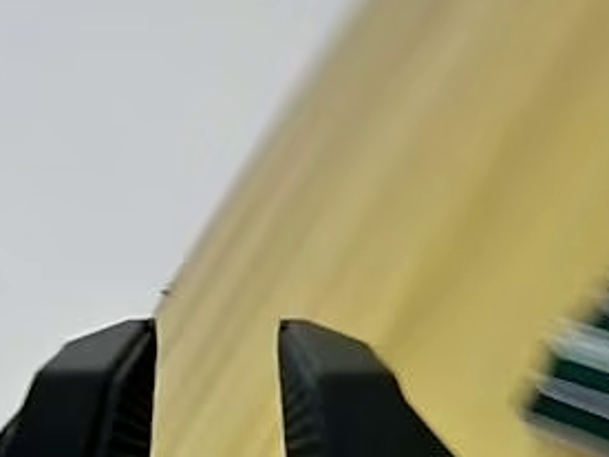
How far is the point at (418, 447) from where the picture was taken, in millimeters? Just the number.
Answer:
67
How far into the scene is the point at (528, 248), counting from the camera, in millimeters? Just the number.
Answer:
355
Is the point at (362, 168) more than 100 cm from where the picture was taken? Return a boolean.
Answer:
False
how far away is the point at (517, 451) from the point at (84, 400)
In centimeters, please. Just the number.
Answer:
24.9
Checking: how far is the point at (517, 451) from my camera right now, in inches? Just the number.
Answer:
11.0
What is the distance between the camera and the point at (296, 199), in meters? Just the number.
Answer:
0.686
